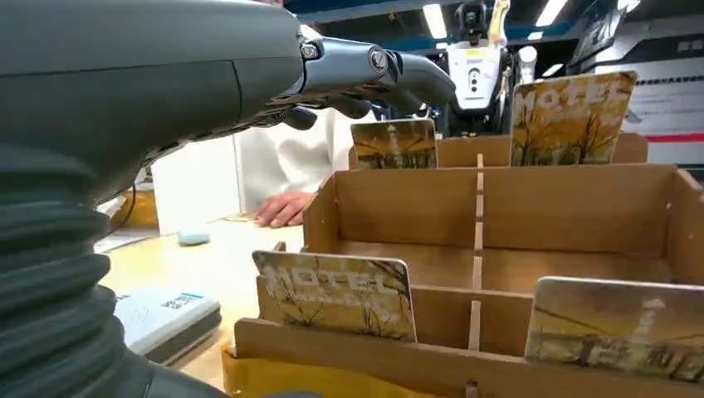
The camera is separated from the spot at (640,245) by 17.9 cm.
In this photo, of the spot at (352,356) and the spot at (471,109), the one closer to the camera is the spot at (352,356).
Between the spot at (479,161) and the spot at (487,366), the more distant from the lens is the spot at (479,161).
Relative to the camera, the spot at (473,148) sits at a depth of 21.6 cm.
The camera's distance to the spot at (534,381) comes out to 9.6 cm.
